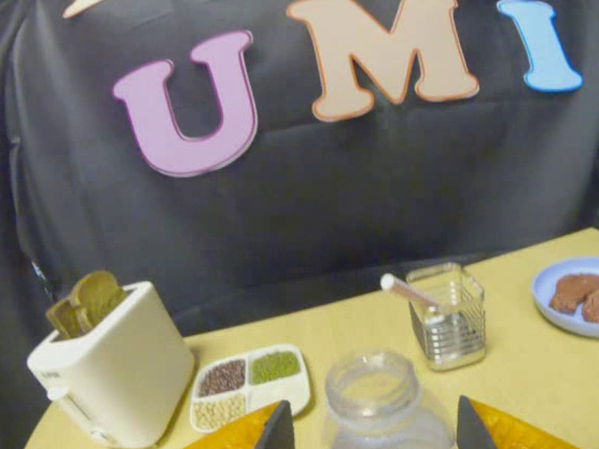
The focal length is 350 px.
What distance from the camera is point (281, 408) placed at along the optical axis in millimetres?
125

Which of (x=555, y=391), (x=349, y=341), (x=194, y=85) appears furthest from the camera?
(x=194, y=85)

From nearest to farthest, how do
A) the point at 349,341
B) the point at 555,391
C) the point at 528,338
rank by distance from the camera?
the point at 555,391
the point at 528,338
the point at 349,341

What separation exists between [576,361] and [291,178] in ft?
1.833

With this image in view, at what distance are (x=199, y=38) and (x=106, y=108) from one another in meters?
0.236

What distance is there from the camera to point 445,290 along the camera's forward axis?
1.171 ft

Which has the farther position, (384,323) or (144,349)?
(384,323)

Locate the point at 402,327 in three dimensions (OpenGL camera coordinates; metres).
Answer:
(0.131, -0.154, -0.426)

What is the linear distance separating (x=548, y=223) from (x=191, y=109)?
82.0 centimetres

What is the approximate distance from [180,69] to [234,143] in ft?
0.710

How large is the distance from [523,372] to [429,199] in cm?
45.0

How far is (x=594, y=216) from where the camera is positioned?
698 millimetres

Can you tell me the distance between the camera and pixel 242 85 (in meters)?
0.610

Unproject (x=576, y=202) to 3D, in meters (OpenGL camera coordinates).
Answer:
(0.652, 0.086, -0.660)

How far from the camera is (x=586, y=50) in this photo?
22.69 inches

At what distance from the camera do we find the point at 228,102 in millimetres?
618

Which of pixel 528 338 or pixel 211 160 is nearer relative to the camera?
pixel 528 338

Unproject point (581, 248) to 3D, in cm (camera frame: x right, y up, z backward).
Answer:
(53.0, -3.4, -51.9)

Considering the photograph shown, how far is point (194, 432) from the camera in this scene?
0.324 m

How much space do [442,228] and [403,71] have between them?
37.5cm

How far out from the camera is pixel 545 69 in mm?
595

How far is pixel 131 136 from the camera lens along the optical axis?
62.4cm

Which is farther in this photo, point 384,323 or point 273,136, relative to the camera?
point 273,136
